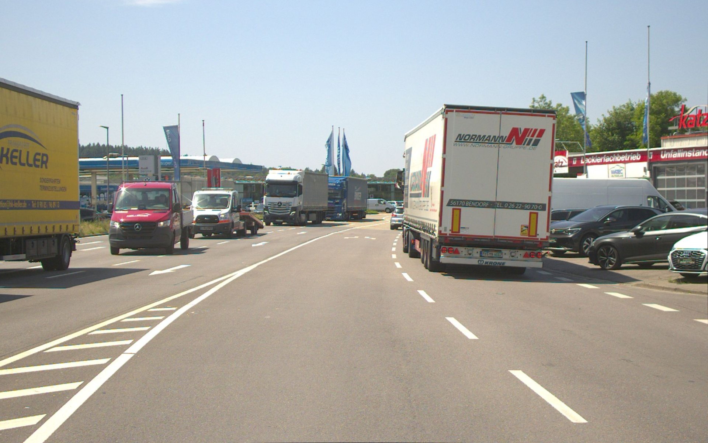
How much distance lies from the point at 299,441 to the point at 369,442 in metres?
0.47

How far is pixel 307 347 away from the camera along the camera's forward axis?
1413 cm

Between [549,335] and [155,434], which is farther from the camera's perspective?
[549,335]

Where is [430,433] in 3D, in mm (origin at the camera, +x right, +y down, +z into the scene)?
(557, 1514, 8918)

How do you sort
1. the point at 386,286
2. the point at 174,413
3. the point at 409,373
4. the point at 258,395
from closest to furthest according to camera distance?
the point at 174,413 → the point at 258,395 → the point at 409,373 → the point at 386,286

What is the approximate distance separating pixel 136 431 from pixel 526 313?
11.4 metres

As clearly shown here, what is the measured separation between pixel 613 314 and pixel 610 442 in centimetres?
1110

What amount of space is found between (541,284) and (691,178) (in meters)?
52.8

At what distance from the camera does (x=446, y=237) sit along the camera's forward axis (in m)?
28.9

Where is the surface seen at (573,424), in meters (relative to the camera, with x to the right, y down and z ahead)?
(1.64, 1.52, 9.29)

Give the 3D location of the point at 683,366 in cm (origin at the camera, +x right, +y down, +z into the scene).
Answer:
(340, 153, 1297)

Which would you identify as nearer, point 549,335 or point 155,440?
point 155,440

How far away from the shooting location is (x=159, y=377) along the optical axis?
11.5 meters

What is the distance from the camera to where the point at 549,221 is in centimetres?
2811

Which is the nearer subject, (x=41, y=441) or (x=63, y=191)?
(x=41, y=441)

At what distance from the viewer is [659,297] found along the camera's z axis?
76.8ft

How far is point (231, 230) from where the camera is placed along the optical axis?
187 feet

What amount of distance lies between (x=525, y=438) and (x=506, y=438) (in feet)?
0.43

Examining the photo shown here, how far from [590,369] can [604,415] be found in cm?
317

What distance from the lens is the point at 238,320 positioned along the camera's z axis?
1750 cm

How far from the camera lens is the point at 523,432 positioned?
903 centimetres

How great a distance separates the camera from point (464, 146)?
28.1 meters

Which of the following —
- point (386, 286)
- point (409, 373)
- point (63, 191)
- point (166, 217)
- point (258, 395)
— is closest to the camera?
point (258, 395)
